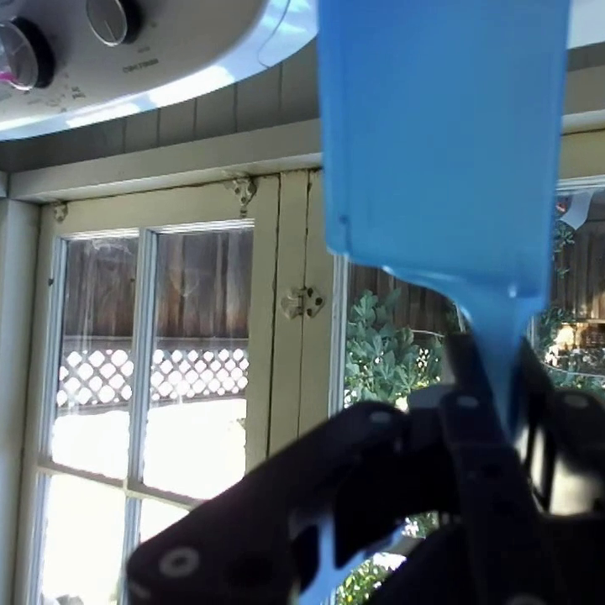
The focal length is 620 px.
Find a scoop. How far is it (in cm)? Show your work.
Position in the image: (445, 142)
Endpoints: (324, 213), (552, 220)
Apparent size = √((552 − 324)² + (220 − 213)²) = 228 px
True size ≈ 5.3 cm
Distance from the camera = focal length × true size / apparent size = 620 × 5.3 / 228 = 14.4 cm
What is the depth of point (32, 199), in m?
1.159
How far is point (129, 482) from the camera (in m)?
1.019
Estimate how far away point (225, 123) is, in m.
0.931
